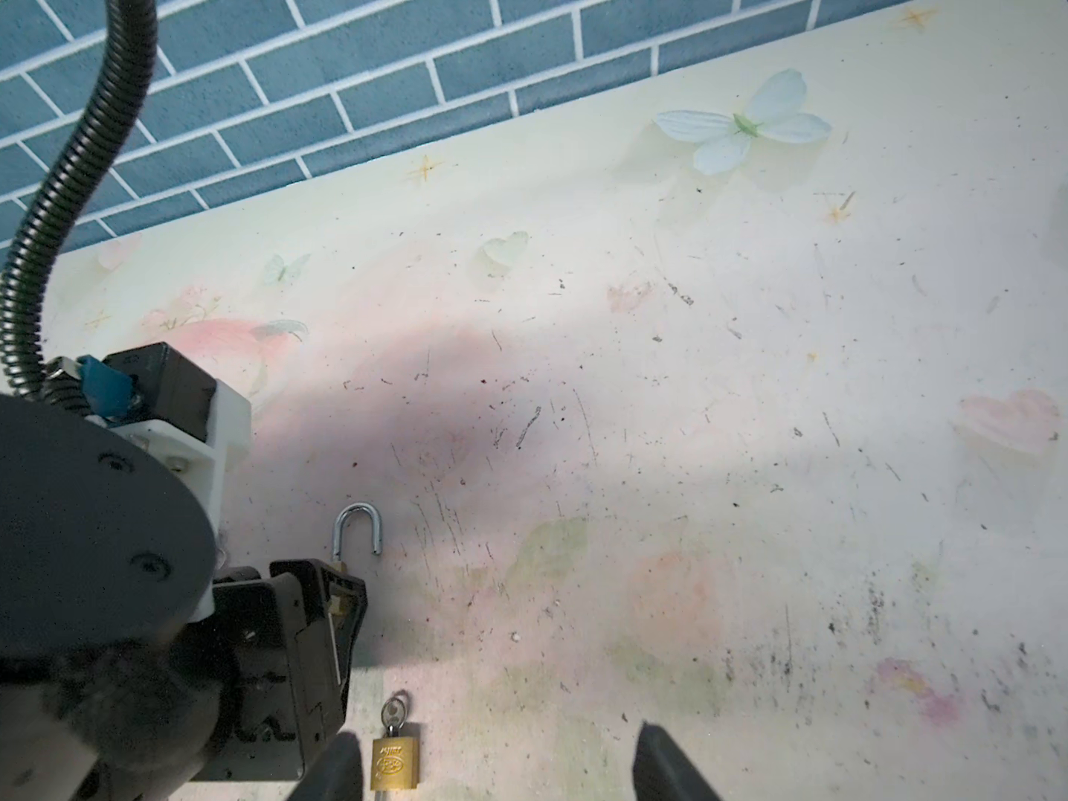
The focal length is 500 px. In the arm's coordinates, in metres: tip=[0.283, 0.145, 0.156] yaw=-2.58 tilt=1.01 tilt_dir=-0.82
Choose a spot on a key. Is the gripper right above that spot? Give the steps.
Key: pixel (396, 709)
Where the gripper would land: (584, 766)
Error right in the image ≈ -0.088 m
Error up in the image ≈ 0.023 m
Image right, in the arm's axes = (cos(yaw), sin(yaw)) = (cos(-2.58), sin(-2.58)) = (-0.846, -0.533)
Image up, in the arm's axes = (-sin(yaw), cos(yaw)) = (0.533, -0.846)
Move = error right * image right + error up * image up = -0.088 * (-0.846, -0.533) + 0.023 * (0.533, -0.846) = (0.087, 0.027) m
Target = tip + move = (0.283, 0.145) + (0.087, 0.027) = (0.370, 0.172) m
Length of the move = sqrt(0.087^2 + 0.027^2) = 0.091 m
Lined up (within 0.02 m)? 0.091 >= 0.02, so no
